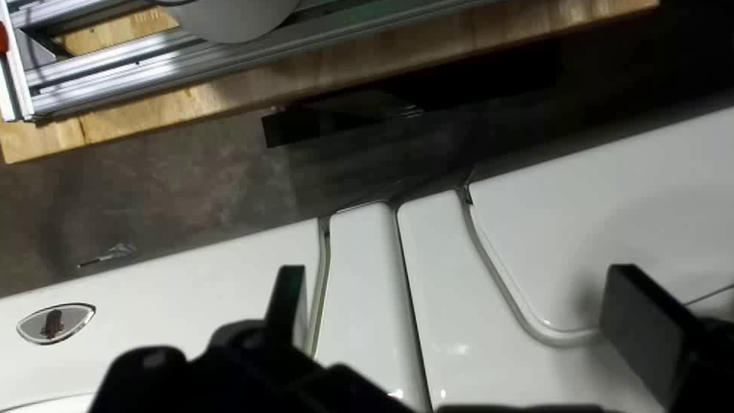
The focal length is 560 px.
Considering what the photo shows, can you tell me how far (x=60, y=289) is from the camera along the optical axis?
1.671 ft

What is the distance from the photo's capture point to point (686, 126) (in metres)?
0.366

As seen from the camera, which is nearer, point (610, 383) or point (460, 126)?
point (610, 383)

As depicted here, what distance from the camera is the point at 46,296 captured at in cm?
51.5

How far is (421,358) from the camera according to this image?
40.6 centimetres

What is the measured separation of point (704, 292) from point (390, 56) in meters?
0.260

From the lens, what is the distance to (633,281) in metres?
0.146

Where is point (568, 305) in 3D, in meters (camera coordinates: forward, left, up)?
(0.376, -0.135, -0.067)

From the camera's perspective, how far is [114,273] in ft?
1.603

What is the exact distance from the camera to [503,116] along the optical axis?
41.42 inches

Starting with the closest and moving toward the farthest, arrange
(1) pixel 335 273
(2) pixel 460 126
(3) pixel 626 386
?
(3) pixel 626 386 → (1) pixel 335 273 → (2) pixel 460 126

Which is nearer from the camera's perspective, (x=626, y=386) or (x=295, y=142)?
(x=626, y=386)

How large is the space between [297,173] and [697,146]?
0.845 meters

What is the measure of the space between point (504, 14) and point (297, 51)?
0.481ft

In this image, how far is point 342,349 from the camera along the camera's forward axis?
416mm

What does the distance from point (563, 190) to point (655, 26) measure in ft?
2.523

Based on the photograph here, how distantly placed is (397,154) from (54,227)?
2.658 ft

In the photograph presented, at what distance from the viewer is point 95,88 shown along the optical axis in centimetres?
41.8

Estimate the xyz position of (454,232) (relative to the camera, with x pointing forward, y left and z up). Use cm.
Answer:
(41.0, -6.4, -1.9)

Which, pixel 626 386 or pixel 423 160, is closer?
pixel 626 386

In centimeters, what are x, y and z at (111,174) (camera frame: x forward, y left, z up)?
(121.3, 56.2, 7.0)

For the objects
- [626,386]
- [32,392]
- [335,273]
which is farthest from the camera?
[32,392]

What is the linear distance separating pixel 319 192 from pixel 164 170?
1.131 feet
